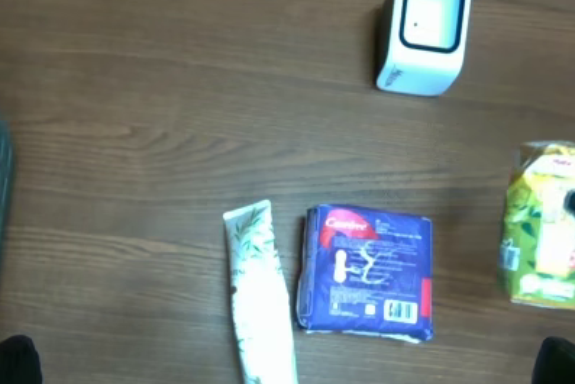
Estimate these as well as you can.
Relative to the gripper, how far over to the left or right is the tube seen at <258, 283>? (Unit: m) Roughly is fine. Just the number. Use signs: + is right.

-0.02

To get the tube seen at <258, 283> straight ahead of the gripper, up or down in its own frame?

down

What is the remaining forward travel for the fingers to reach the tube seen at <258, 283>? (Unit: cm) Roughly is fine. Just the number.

29

